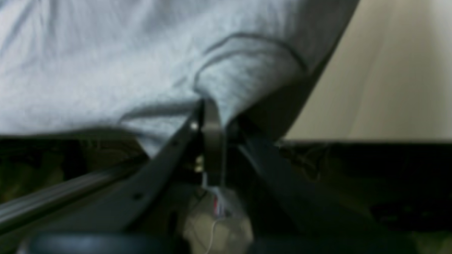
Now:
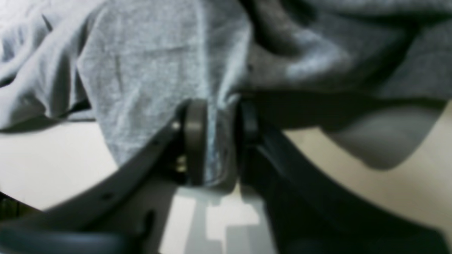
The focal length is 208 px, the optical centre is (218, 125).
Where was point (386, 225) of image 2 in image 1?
on the gripper
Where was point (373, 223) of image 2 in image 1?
on the gripper
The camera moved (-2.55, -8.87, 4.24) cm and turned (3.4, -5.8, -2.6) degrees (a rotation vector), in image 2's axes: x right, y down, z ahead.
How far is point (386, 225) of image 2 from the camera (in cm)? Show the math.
Same point in image 1: it moves with the camera, so can't triangulate
Estimated depth ≈ 4.7 cm
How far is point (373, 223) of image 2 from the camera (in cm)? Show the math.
Same point in image 1: it moves with the camera, so can't triangulate
Estimated depth ≈ 4.8 cm
